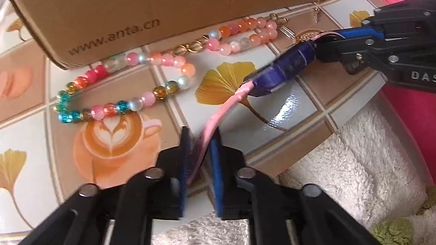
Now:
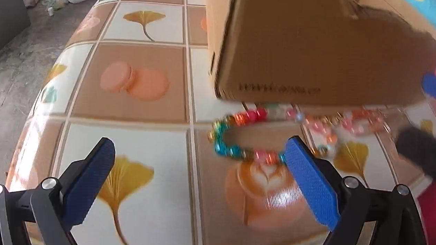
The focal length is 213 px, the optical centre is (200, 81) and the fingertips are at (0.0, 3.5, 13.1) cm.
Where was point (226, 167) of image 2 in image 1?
[74, 132]
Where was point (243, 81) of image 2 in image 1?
[70, 47]
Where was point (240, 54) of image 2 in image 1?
[46, 29]
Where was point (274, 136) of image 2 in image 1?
[117, 88]
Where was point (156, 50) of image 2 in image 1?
[25, 49]
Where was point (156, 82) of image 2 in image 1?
[24, 78]
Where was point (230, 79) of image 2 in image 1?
[56, 51]
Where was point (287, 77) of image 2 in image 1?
[107, 25]
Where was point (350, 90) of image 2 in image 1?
[208, 5]
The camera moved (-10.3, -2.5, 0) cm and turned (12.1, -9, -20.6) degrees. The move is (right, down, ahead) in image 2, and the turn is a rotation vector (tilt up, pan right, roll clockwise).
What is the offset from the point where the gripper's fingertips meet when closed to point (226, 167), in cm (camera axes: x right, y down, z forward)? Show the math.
In image 1: (74, 132)
Lens distortion: too large to triangulate
Estimated depth ≈ 13.9 cm
Right of the camera ≈ 1.8 cm
Down from the camera ≈ 6.0 cm
Offset = (right, down, depth) - fingertips = (1.8, 6.0, 13.9) - (0.0, 3.5, 13.1) = (1.8, 2.5, 0.8) cm
Between the fingers? no
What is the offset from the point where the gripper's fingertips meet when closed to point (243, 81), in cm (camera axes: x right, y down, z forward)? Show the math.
In image 1: (70, 47)
Lens distortion: too large to triangulate
Estimated depth ≈ 16.6 cm
Right of the camera = (x - centre x) · depth / focal length = (243 - 200) · 16.6 / 213 = 3.4 cm
Down from the camera = (y - centre y) · depth / focal length = (81 - 81) · 16.6 / 213 = 0.0 cm
Offset = (right, down, depth) - fingertips = (3.4, 0.0, 16.6) - (0.0, 3.5, 13.1) = (3.4, -3.5, 3.5) cm
Between the fingers? no
